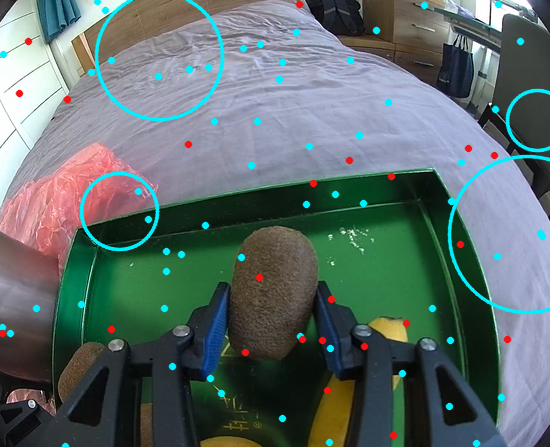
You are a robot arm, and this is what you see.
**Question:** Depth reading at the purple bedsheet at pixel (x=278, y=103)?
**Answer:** Estimated at 0.253m.

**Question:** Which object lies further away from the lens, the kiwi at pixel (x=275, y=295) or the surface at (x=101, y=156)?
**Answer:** The surface at (x=101, y=156) lies farther out.

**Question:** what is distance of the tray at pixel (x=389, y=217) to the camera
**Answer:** The camera is 0.147m from the tray at pixel (x=389, y=217).

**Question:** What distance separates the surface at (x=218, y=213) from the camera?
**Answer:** About 0.152m from the camera.

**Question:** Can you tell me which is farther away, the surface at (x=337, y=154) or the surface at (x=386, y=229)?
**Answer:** That's the surface at (x=337, y=154).

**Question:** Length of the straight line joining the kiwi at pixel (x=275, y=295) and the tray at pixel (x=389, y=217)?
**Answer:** They're about 0.101m apart.

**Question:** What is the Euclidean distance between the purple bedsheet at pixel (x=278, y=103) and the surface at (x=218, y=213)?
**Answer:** It comes to 0.179m.

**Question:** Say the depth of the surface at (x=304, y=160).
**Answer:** Somewhere near 0.182m.

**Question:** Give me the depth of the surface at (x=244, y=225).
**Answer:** It's roughly 0.160m from the lens.

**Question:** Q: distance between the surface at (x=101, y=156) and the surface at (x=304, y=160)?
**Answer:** Roughly 0.196m.

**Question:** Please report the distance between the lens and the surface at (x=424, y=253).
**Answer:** That's 0.128m.

